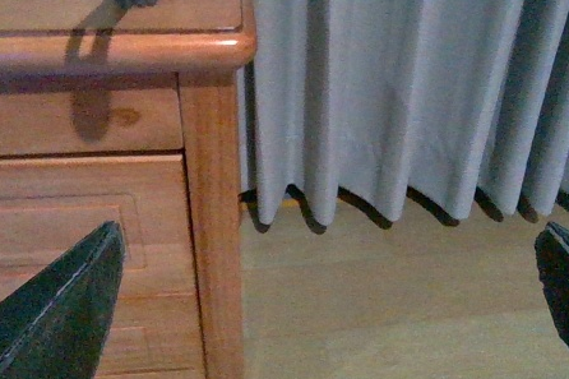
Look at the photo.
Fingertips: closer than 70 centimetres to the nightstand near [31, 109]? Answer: Yes
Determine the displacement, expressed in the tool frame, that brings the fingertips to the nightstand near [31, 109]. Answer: 18.6 centimetres left; 9.7 centimetres down; 23.7 centimetres forward
